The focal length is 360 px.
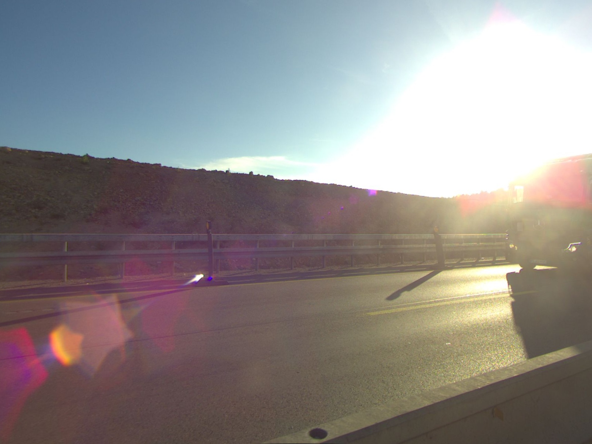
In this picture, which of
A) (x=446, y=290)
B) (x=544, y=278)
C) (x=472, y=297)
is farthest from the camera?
(x=544, y=278)

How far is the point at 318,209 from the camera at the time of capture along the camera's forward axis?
2205cm

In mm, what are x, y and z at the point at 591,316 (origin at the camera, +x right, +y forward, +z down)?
(4862, 5908, 1499)

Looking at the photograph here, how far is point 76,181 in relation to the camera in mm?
16378

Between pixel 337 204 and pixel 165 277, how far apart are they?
51.0 feet

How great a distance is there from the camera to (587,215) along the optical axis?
11.4 m

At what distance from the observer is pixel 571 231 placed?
11657 mm

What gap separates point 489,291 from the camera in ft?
25.6

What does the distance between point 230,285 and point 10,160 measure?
13.9 m

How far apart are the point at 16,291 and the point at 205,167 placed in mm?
15319

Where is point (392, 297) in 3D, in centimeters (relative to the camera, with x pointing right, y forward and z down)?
(194, 728, 145)

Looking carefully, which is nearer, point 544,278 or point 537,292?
point 537,292

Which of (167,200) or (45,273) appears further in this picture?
(167,200)

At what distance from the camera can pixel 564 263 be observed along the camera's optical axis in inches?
543

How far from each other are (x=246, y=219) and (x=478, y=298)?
12.8 m

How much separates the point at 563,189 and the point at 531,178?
171 centimetres

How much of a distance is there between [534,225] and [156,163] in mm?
18146

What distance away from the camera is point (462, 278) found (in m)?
9.85

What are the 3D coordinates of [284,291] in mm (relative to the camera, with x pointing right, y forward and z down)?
(-237, 7685, 1403)

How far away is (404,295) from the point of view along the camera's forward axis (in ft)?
23.8

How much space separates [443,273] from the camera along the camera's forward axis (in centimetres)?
1103

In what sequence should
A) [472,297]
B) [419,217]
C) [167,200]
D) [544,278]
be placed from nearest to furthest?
[472,297]
[544,278]
[167,200]
[419,217]

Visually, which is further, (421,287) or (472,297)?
(421,287)
